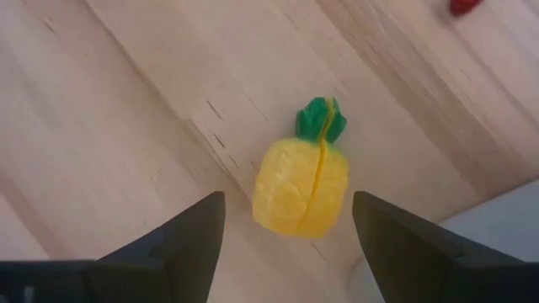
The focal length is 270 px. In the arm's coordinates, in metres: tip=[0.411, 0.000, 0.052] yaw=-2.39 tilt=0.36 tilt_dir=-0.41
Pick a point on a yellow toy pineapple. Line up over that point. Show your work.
Yellow toy pineapple: at (301, 179)
Spot straight below the gripper: (296, 190)
Gap right in the picture ≈ 0.003 m
Gap up in the picture ≈ 0.005 m
Picture right, in the arm's axes = (cos(yaw), sin(yaw)) = (cos(-2.39), sin(-2.39)) = (-0.731, -0.683)
Picture up, in the arm's axes = (-sin(yaw), cos(yaw)) = (0.683, -0.731)
Move = gap right · picture right + gap up · picture up = 0.003 · (-0.731, -0.683) + 0.005 · (0.683, -0.731) = (0.001, -0.006) m
New position = tip + move = (0.411, 0.000) + (0.001, -0.006) = (0.412, -0.006) m
Distance to move = √(0.001² + (-0.006)²) = 0.006 m
Already lined up (within 0.02 m)? 0.006 < 0.02, so yes
